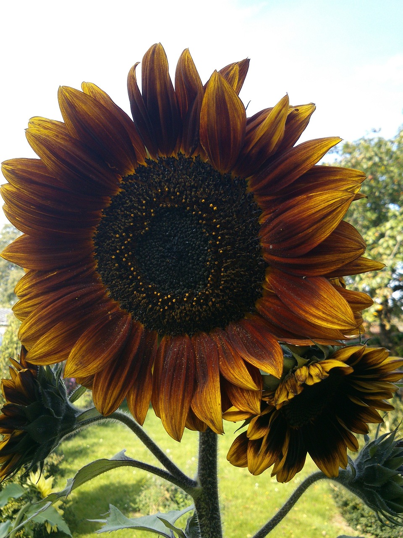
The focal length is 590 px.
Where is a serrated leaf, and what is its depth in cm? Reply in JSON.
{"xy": [90, 474], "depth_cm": 29.5}
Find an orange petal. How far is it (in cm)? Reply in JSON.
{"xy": [160, 99], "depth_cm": 27.0}
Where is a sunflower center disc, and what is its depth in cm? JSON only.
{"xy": [180, 247], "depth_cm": 27.6}
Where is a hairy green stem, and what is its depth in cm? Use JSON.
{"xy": [155, 451], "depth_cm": 31.6}
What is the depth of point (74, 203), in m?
0.29
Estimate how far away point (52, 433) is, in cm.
28.9
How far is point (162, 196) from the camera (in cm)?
28.3
